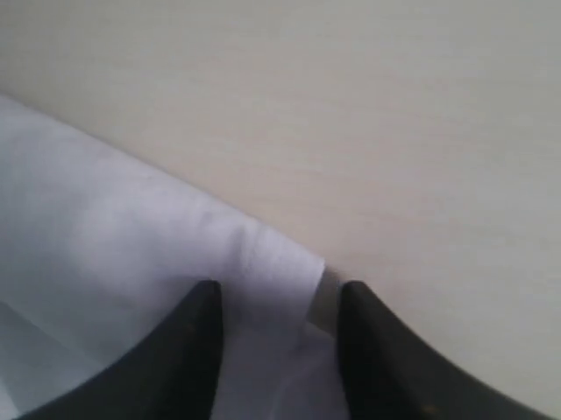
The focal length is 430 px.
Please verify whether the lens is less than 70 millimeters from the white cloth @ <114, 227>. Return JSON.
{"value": false}
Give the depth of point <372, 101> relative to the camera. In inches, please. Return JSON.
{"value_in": 5.1}
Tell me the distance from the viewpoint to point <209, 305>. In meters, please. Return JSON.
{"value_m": 0.100}
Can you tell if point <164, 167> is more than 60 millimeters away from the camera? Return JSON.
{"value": true}
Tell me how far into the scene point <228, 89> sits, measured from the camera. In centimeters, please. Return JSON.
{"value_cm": 14.0}
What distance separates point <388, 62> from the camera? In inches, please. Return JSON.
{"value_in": 5.1}
